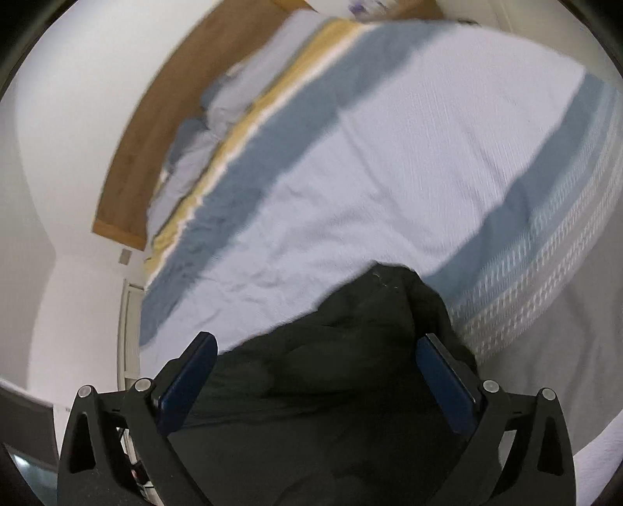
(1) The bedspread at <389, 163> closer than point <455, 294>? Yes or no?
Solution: No
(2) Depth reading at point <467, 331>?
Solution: ~17.5 centimeters
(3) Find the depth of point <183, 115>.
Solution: ~93.9 centimeters
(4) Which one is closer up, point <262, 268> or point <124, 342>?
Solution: Point <262, 268>
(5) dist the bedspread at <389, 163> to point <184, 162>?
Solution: ~102.6 centimeters
